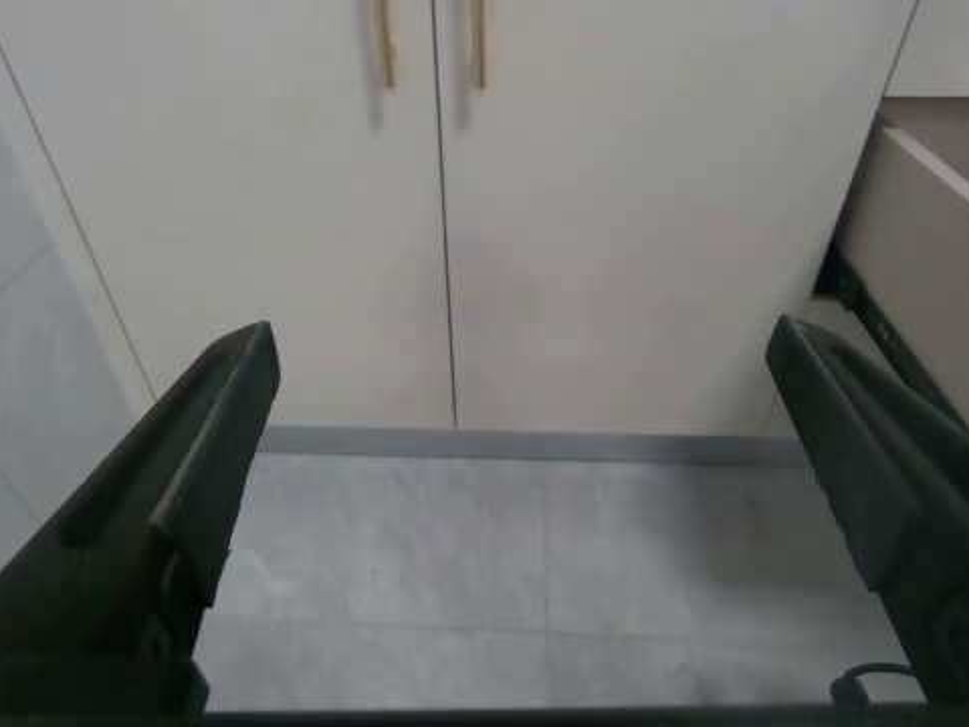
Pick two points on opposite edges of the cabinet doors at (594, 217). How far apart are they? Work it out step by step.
Actual size ≈ 38.7 cm
Edge pixels: (447, 217), (834, 217)
Size in the image = 834 - 447 = 387 px
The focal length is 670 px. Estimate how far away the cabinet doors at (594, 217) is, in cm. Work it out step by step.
Depth = focal length × actual size / size in the image = 670 × 38.7 / 387 = 67.0 cm
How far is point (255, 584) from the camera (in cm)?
82.6
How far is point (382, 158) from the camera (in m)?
0.631
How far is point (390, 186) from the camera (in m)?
0.650
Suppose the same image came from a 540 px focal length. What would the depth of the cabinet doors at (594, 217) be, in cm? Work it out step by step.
Depth = focal length × actual size / size in the image = 540 × 38.7 / 387 = 54.0 cm
